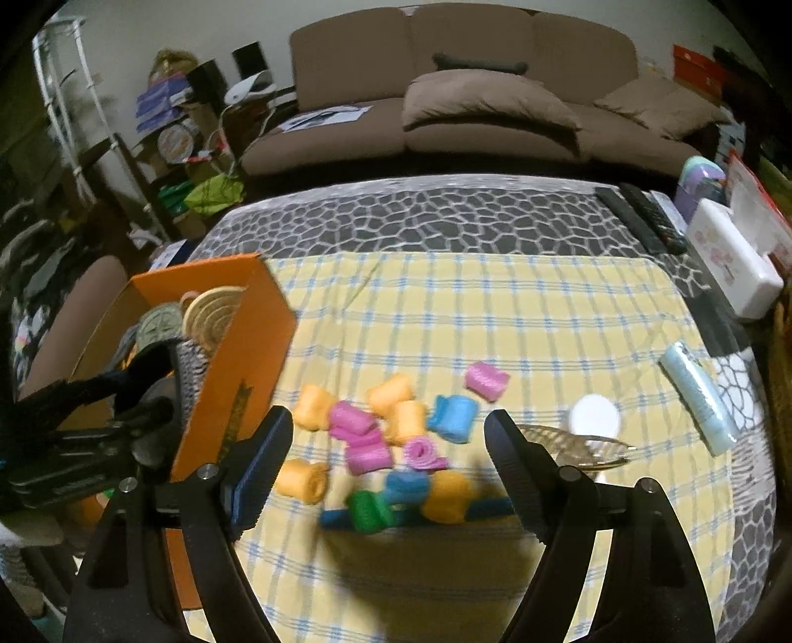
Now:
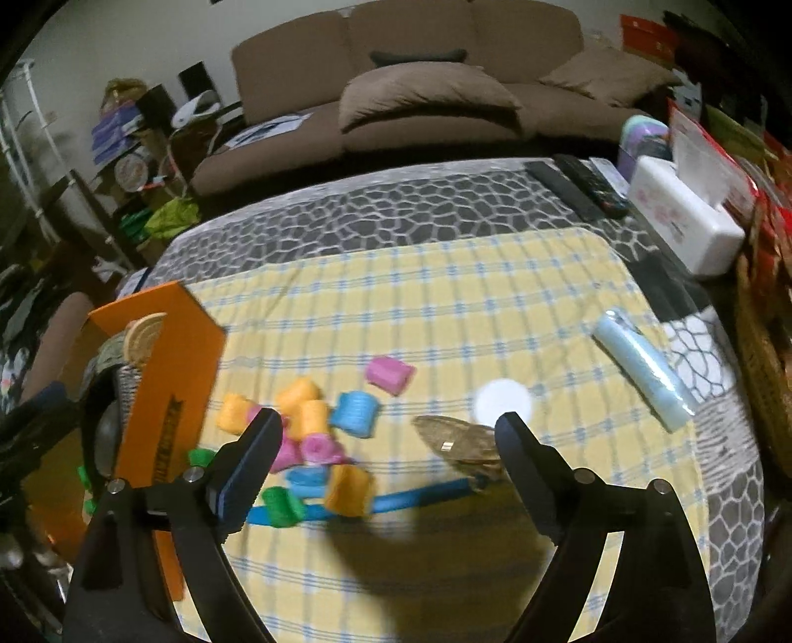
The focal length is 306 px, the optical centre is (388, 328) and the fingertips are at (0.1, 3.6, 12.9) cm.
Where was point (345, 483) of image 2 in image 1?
[445, 489]
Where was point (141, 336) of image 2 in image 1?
[205, 310]
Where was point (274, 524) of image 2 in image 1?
[356, 529]
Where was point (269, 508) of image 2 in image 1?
[351, 512]
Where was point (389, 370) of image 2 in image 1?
[489, 376]
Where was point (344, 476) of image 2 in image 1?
[444, 482]
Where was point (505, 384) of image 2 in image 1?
[597, 399]
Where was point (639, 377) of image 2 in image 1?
[695, 404]
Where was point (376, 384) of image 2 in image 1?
[474, 389]
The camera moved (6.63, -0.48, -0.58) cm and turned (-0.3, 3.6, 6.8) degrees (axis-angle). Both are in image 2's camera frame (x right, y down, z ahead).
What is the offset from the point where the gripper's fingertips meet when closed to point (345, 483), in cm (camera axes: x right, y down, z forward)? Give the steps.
Same point in image 1: (445, 489)
Lens distortion: too large to triangulate
Estimated depth ≈ 17.5 cm
Right of the camera ≈ -2.8 cm
Down from the camera ≈ 9.9 cm
Offset = (right, down, depth) - fingertips = (-2.8, 9.9, 17.5) - (0.1, 3.6, 12.9) = (-2.9, 6.3, 4.6) cm
Would closing now pinch that exact spot? no
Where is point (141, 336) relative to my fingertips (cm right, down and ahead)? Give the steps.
Same point in image 1: (205, 310)
Lens distortion: too large to triangulate
Estimated depth ≈ 22.0 cm
Right of the camera ≈ -23.4 cm
Down from the camera ≈ 0.7 cm
Offset = (right, down, depth) - fingertips = (-23.4, 0.7, 22.0) - (0.1, 3.6, 12.9) = (-23.5, -2.9, 9.1) cm
Would closing now pinch that exact spot? no
